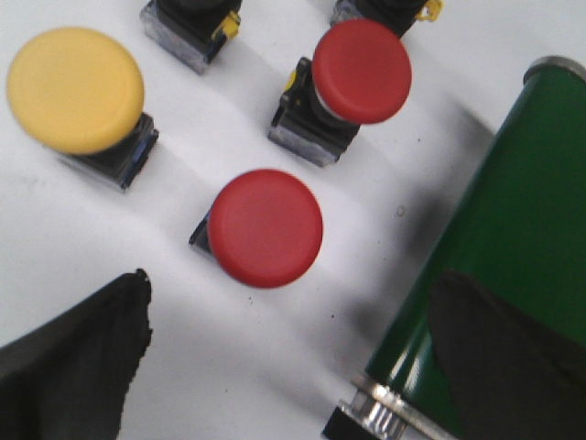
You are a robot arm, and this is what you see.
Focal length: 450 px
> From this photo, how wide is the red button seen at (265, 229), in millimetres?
I'd say 37 millimetres.
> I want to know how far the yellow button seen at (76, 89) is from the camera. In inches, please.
Approximately 5.3 inches.
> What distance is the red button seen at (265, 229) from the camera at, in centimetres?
Somewhere near 14.4 centimetres.
